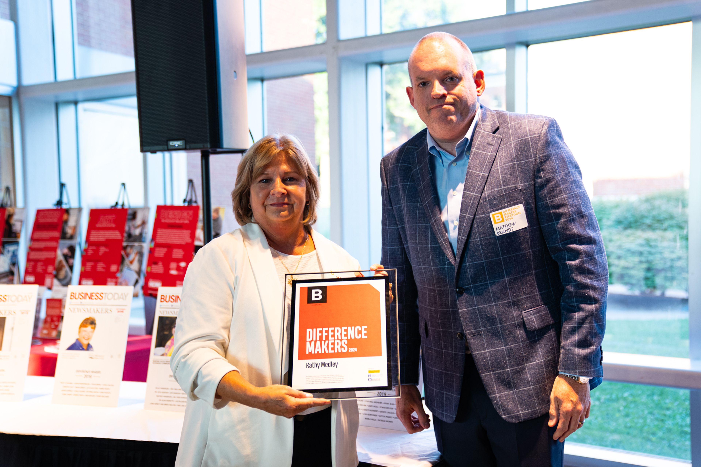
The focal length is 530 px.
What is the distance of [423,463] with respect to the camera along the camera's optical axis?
189cm

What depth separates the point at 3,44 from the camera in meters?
4.68

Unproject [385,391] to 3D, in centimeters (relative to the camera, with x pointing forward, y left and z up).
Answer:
(153, -10, -45)

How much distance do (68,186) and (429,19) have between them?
12.2 feet

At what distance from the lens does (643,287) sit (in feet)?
10.4

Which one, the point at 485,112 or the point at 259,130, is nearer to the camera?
the point at 485,112

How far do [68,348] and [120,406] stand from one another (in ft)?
1.23

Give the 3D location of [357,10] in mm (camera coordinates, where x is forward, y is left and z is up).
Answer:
(3633, -49, 1518)

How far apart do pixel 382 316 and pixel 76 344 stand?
5.49 feet

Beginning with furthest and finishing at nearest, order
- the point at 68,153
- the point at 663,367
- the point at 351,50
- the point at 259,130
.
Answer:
1. the point at 68,153
2. the point at 259,130
3. the point at 351,50
4. the point at 663,367

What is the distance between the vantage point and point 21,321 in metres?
2.60

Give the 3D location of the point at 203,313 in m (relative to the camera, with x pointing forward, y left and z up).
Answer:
(1.59, 0.44, -0.24)

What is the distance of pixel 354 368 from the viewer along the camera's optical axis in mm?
1555

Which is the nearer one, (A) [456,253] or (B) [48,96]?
(A) [456,253]

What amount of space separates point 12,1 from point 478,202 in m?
5.05

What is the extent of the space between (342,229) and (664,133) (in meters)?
2.00

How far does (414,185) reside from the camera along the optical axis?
1.81m

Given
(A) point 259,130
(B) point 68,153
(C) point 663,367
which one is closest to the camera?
(C) point 663,367

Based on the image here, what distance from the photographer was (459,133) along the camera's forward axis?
1.72 metres

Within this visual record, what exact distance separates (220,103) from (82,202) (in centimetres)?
331

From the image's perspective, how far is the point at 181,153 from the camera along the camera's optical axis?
189 inches

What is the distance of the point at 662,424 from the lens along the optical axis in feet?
11.8
